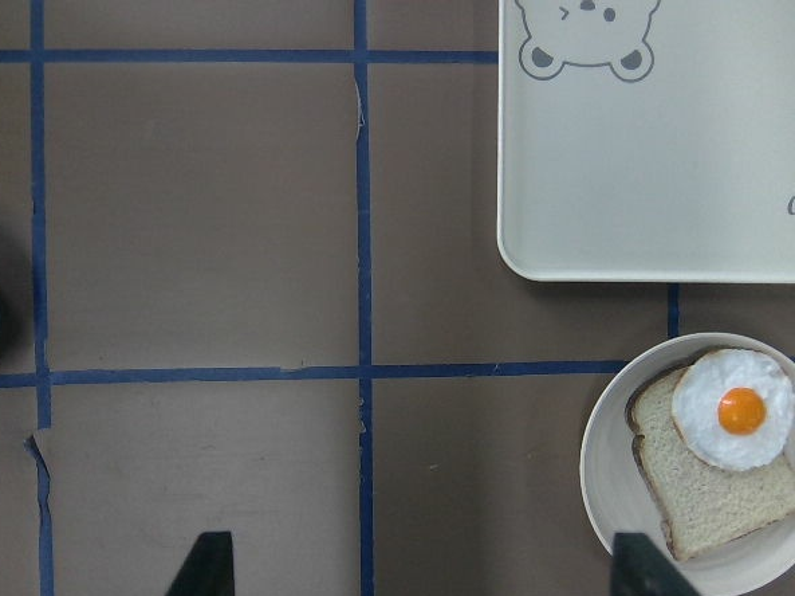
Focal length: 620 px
I'm aiming for the bread: left or right from here?
Answer:
right
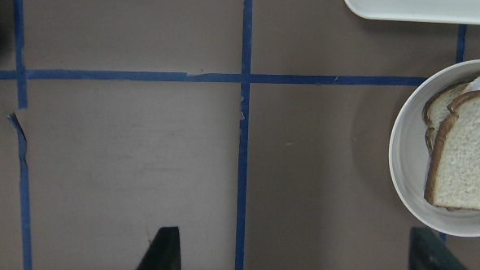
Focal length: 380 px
I'm aiming for the bread at [474, 172]: left or right from here?
Answer:
right
